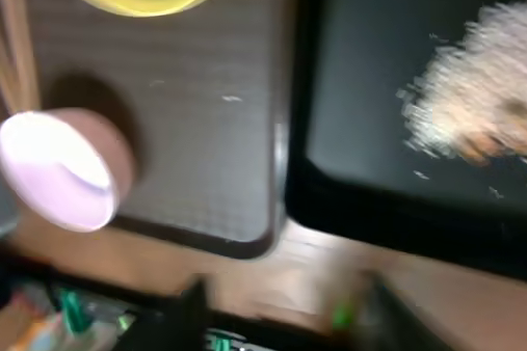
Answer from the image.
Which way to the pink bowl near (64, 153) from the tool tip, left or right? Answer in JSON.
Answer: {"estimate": "left"}
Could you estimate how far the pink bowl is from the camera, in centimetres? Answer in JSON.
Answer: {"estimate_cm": 34.2}
